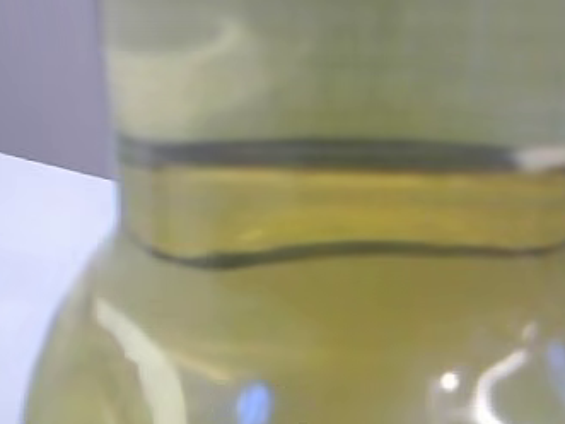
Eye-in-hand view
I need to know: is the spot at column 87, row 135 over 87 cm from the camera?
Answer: Yes.
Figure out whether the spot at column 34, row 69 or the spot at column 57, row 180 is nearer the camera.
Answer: The spot at column 57, row 180.
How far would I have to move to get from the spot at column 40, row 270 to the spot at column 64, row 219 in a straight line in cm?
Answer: Approximately 7.1 cm.
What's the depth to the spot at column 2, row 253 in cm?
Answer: Approximately 60.5 cm.
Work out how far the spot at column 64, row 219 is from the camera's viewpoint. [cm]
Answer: Approximately 66.1 cm.
